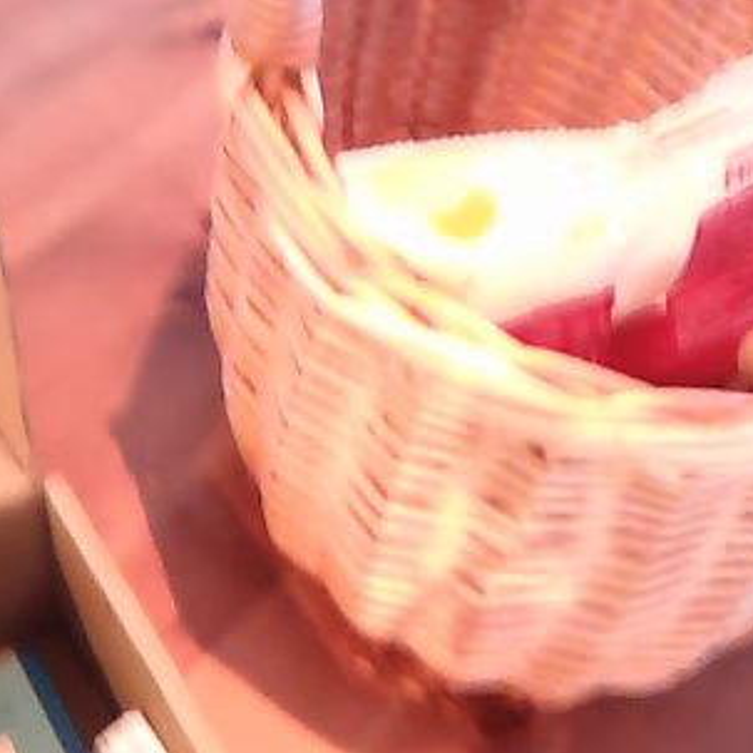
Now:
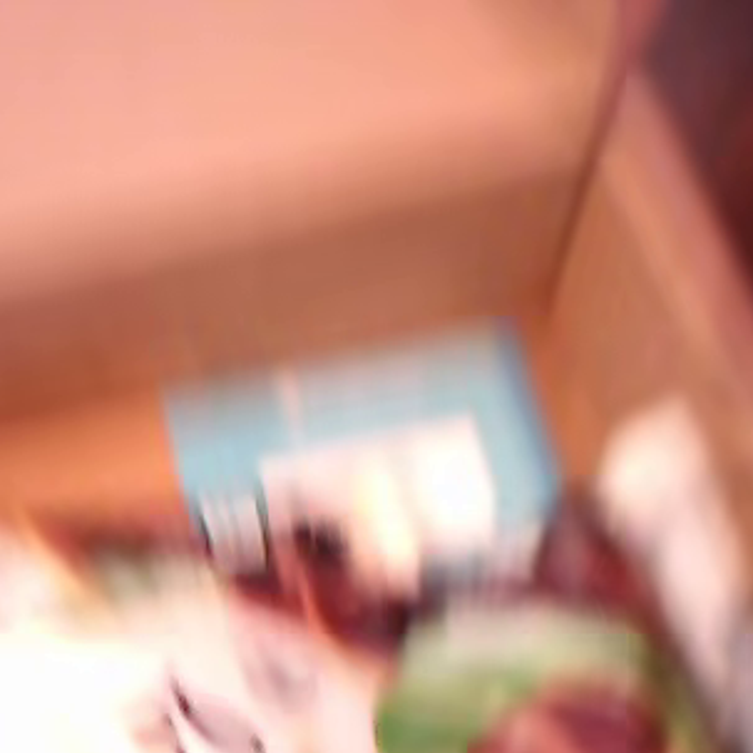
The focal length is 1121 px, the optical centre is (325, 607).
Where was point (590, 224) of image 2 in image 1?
[58, 568]
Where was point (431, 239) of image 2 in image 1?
out of view
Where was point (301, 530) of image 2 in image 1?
out of view
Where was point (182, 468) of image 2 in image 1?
out of view
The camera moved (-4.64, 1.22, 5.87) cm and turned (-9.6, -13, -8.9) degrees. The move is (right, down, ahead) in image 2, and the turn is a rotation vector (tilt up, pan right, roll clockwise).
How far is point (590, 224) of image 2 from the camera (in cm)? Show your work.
Match in image 1: (58, 568)
Lens distortion: small
Corrected for the turn = (58, 568) rotated by (9.6, 13, 8.9) degrees = (338, 359)
Parallax in x = 338 - 590 = -252 px
Pixels from centre = 338 - 325 = 13 px
Depth = (focal length * move right - pixels from centre * move ahead) / parallax = (1121 * (-4.64) - 13 * 5.87) / (-252) = (-5201.44 - 76.31) / (-252) = -5277.75 / (-252) = 20.9 cm
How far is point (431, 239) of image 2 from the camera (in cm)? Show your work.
Match in image 1: out of view, so can't triangulate
Estimated depth ~ 21.0 cm
